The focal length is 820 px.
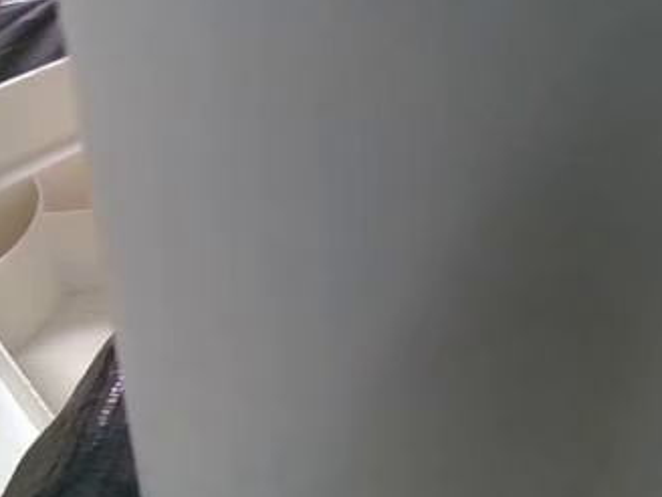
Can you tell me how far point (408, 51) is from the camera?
0.045m

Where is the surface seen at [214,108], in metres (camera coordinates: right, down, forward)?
(-0.007, -0.009, 0.051)

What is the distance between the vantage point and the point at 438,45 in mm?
45

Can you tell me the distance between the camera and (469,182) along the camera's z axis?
48mm

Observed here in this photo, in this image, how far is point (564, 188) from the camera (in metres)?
0.048

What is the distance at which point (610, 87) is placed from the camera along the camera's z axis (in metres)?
0.046

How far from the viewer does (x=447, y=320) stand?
52 mm

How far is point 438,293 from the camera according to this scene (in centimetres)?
5.1

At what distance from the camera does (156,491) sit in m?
0.060

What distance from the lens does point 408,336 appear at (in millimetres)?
53

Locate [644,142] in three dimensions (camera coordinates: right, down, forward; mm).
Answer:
(18, -6, 47)
